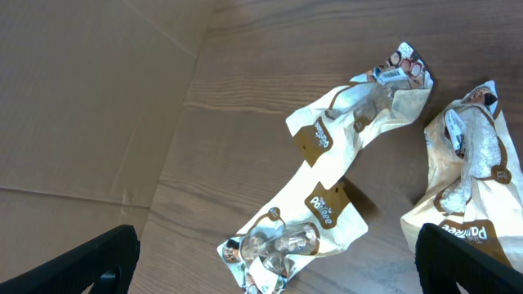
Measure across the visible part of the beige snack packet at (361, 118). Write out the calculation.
Actual size ≈ 20.7 cm
Opposite edges: (304, 155), (429, 74)
Size in pixels = sqrt((429 - 304)^2 + (155 - 74)^2) = 149 px
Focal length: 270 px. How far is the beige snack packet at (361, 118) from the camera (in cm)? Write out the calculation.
Distance = focal length * actual size / size in pixels = 270 * 20.7 / 149 = 37.5 cm
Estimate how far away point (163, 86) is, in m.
0.611
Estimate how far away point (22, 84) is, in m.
0.412
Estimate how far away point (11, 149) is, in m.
0.409
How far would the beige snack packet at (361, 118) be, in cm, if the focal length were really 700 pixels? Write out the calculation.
Distance = focal length * actual size / size in pixels = 700 * 20.7 / 149 = 97.2 cm
